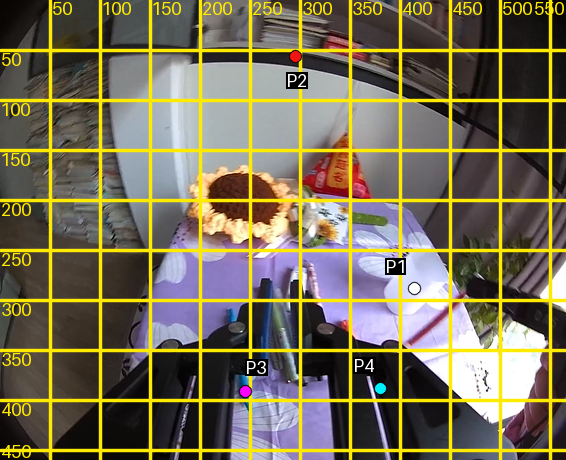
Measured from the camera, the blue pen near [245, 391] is 194 mm away.
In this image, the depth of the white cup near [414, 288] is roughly 264 mm.
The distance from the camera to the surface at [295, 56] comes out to 471 mm.
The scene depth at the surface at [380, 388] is 57 mm.
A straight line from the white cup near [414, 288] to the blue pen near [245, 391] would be 261 mm long.
